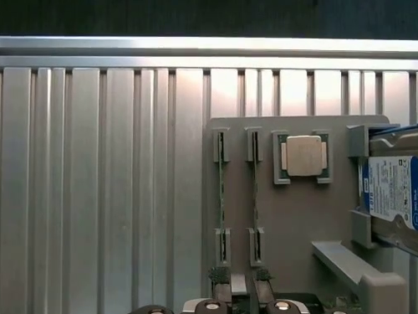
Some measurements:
[INFO] the slatted metal table at <82, 202> camera depth: 38.0 cm.
[INFO] more distant: the square silver CPU at <304, 156> or the surface at <324, 6>: The surface at <324, 6>.
[INFO] true distance the slatted metal table at <82, 202> to the upright hard drive at <404, 195>: 32.9 cm.
[INFO] closer: the upright hard drive at <404, 195> or the surface at <206, 144>: The upright hard drive at <404, 195>.
[INFO] the surface at <4, 238> camera distance: 38.3 cm.
